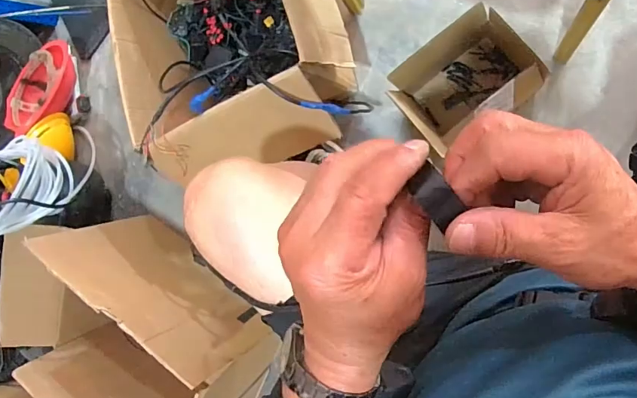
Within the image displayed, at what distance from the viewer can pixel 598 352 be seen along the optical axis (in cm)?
22.5

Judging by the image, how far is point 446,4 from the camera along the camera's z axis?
811 mm

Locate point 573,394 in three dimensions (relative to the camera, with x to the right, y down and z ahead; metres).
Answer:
(0.136, 0.105, 0.208)

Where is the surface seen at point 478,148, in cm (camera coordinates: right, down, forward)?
(7.8, -2.7, 22.1)

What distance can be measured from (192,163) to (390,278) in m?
0.569

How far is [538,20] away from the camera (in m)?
0.746

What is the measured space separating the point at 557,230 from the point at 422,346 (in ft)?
0.737

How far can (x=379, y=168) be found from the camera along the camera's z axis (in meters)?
0.217

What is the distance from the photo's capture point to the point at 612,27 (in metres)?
0.709

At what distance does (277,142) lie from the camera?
28.01 inches

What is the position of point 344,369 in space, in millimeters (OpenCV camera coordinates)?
(13, 99, 258)

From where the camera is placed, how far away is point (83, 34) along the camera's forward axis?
110.0cm

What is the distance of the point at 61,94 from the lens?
40.80 inches

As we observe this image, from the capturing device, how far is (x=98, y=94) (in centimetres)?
114.6
